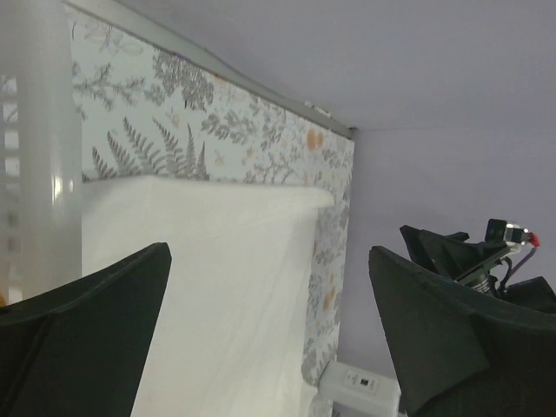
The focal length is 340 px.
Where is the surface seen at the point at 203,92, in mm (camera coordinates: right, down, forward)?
(-69, -122, 347)

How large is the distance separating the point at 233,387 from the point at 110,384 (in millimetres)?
386

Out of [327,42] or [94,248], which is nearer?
[94,248]

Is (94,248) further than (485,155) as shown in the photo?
No

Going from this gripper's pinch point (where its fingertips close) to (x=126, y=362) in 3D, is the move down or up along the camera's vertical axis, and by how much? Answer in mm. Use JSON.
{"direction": "down", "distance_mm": 30}

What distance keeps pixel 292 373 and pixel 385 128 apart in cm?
56.4

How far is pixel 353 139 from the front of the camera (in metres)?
0.841

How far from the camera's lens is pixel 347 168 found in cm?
77.3

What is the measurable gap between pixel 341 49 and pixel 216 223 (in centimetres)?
22.6

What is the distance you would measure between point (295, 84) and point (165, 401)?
414 millimetres

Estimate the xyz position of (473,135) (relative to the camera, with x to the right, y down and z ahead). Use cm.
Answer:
(43.1, -16.3, 72.0)

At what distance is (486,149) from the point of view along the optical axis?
710mm

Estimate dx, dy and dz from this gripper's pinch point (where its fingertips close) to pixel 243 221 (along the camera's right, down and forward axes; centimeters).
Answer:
(-3.3, -0.5, 28.0)

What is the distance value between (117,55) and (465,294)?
280 millimetres

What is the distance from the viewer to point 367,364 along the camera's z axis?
84.8cm

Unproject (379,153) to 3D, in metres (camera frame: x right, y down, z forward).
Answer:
(0.258, -0.139, 0.813)

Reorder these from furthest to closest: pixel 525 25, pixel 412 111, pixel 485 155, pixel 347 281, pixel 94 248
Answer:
pixel 347 281 > pixel 485 155 > pixel 412 111 > pixel 525 25 > pixel 94 248

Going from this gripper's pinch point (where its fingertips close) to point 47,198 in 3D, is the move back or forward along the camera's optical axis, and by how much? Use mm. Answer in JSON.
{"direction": "forward", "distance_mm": 71}

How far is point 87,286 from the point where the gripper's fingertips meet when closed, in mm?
74

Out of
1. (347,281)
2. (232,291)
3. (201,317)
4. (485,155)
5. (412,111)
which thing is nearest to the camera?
(201,317)

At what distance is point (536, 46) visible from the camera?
32.1 centimetres

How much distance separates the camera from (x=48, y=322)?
71 mm

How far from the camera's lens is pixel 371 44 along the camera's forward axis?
0.332 meters

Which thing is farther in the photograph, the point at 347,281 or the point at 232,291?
the point at 347,281

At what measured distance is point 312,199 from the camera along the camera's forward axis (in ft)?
1.993

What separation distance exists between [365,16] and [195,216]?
0.239 metres

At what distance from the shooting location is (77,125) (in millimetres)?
238
